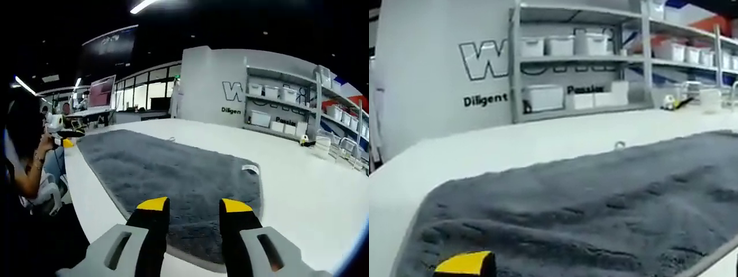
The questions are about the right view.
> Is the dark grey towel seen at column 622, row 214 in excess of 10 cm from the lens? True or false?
true
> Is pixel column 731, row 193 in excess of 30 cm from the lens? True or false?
false
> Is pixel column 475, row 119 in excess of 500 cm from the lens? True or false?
false
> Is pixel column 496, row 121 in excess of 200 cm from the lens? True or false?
true
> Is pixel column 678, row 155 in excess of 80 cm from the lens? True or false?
false
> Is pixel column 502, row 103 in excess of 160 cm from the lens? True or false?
true
